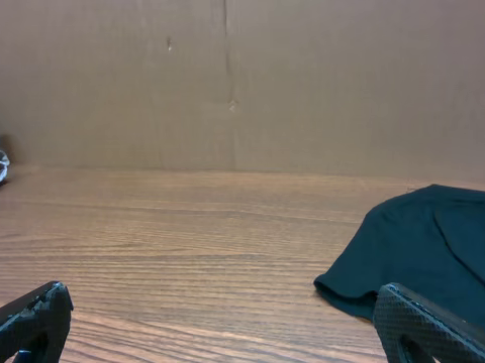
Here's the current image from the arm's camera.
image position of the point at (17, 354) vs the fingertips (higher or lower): lower
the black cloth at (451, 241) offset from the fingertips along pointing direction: 10in
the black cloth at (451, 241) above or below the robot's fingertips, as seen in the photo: above
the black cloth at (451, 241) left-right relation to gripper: right
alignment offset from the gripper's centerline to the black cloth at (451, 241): right 11in and down 6in
